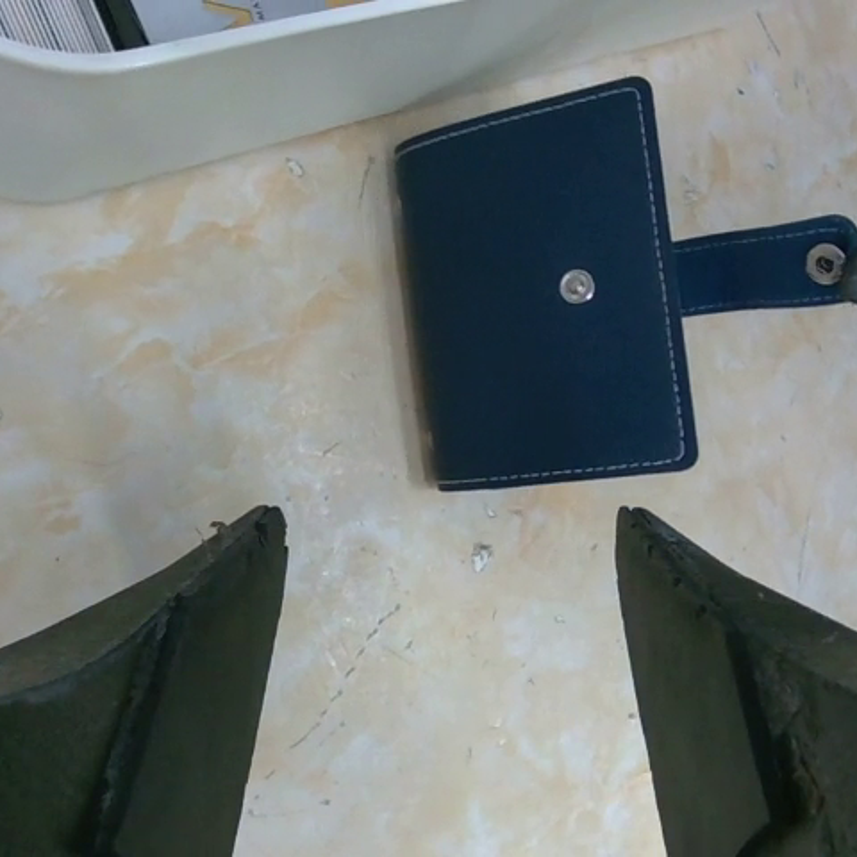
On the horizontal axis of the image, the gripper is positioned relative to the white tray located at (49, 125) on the right.
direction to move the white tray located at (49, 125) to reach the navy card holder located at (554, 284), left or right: right
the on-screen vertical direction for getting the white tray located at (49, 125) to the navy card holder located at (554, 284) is down
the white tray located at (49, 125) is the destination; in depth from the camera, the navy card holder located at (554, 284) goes closer
